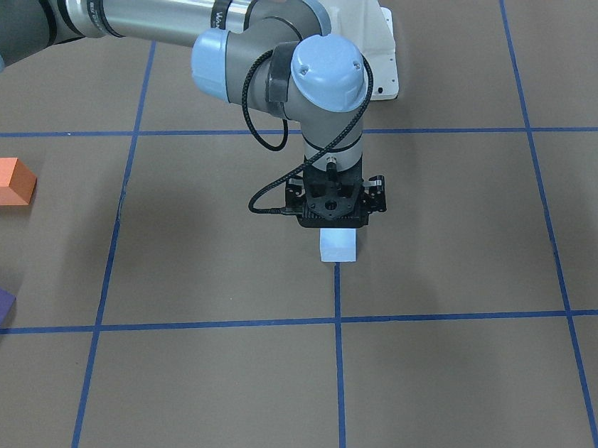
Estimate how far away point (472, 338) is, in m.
0.836
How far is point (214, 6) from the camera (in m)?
0.633
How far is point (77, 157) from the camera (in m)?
0.940
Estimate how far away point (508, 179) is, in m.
0.968
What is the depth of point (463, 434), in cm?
76.7
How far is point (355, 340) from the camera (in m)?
0.822
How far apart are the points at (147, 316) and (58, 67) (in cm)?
60.6
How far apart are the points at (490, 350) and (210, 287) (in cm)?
49.0
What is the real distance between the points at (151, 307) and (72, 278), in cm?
15.1
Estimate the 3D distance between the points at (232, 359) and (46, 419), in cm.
28.7
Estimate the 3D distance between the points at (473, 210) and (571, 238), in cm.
19.0
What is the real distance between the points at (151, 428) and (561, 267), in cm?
74.0
